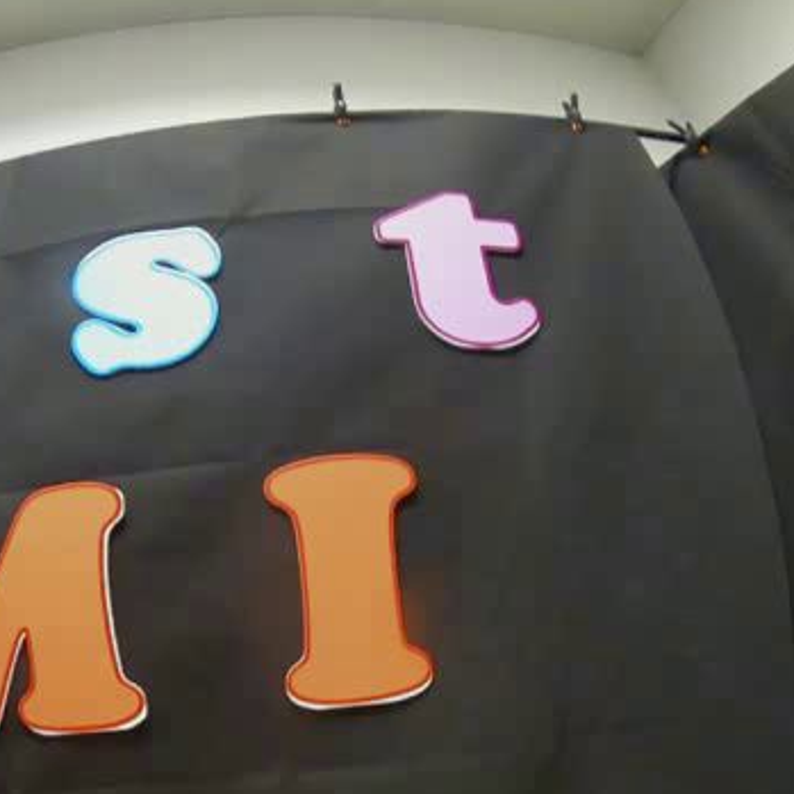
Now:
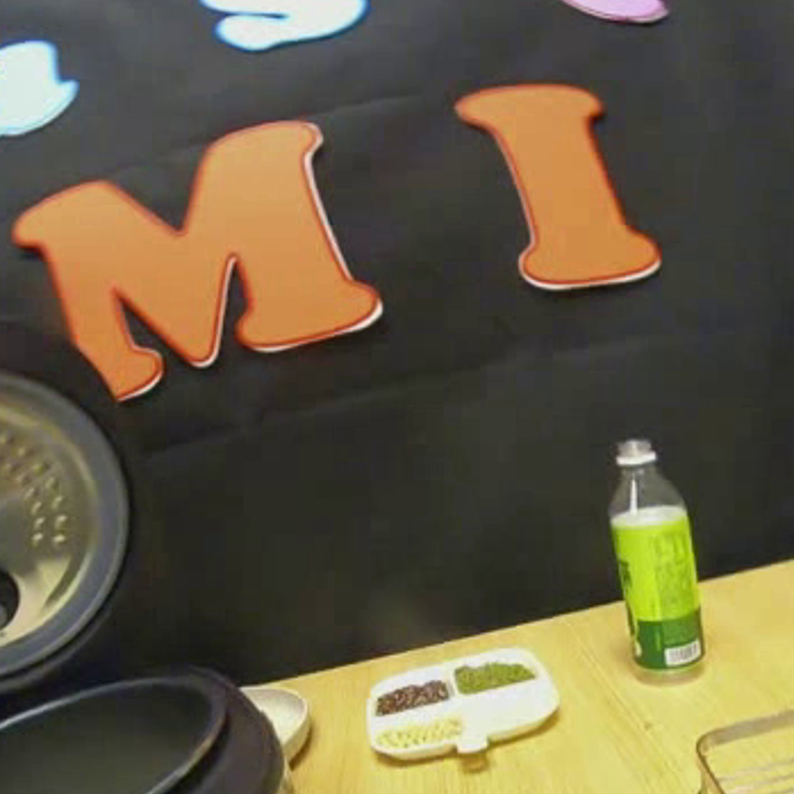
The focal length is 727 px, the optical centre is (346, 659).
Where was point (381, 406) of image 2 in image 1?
out of view
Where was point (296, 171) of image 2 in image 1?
[94, 545]
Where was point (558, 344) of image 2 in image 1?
[306, 764]
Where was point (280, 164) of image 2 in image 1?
[82, 535]
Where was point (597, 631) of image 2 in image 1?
out of view
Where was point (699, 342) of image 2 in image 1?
[455, 761]
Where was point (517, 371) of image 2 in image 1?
[261, 782]
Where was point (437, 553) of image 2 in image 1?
out of view
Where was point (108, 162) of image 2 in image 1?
out of view
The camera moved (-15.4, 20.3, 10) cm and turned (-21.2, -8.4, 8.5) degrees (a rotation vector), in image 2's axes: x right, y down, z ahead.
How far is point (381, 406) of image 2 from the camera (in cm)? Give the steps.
Same point in image 1: out of view, so can't triangulate
Depth ≈ 72.0 cm
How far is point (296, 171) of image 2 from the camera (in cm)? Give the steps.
Same point in image 1: (94, 545)
Lens distortion: too large to triangulate
Depth ≈ 60.6 cm
